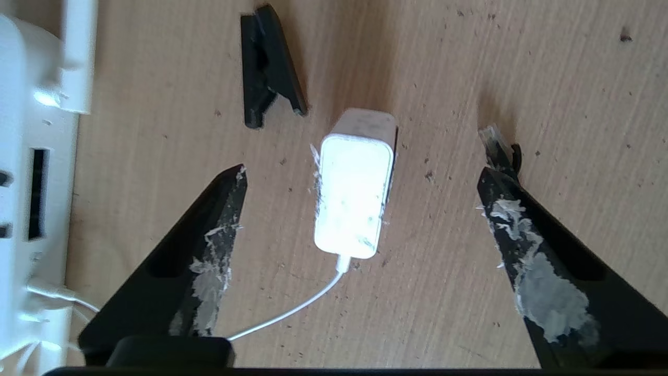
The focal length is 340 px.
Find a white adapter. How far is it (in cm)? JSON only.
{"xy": [358, 145], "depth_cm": 12.3}
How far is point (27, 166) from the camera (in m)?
0.19
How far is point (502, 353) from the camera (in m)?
0.20
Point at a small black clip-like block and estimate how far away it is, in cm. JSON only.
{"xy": [270, 76], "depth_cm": 17.0}
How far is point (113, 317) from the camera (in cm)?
6.5
